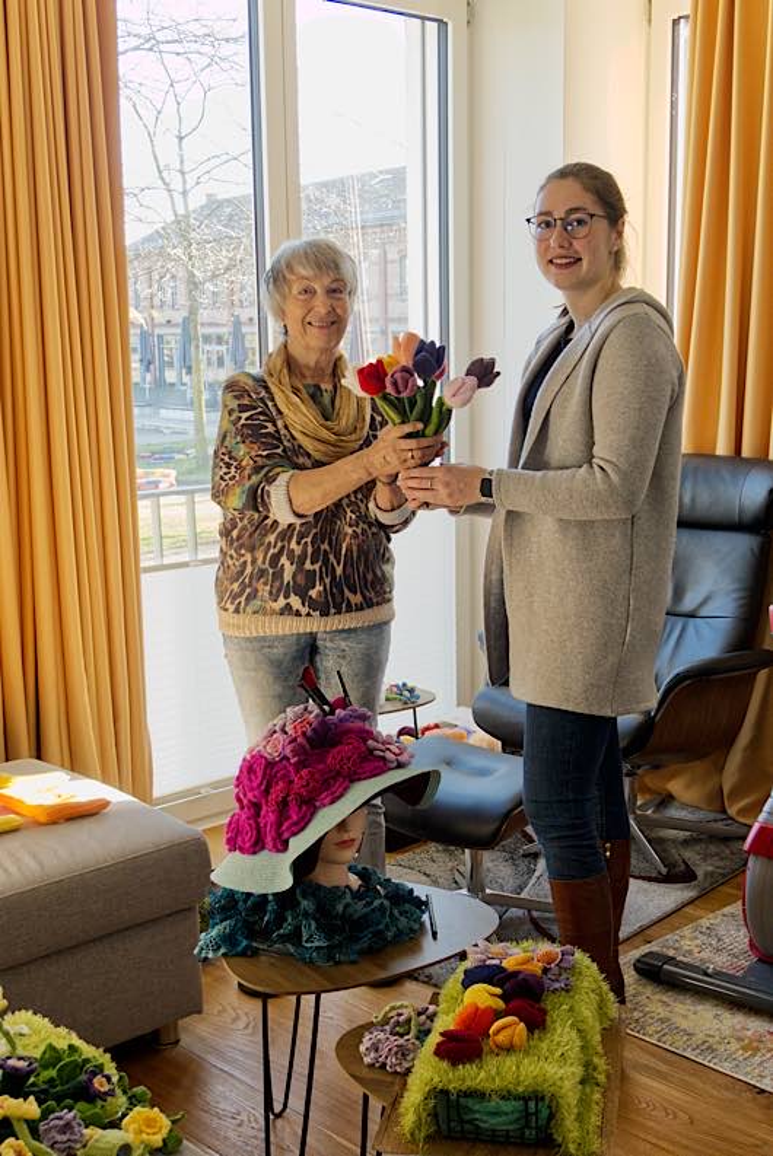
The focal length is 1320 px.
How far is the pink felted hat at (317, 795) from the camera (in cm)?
189.6
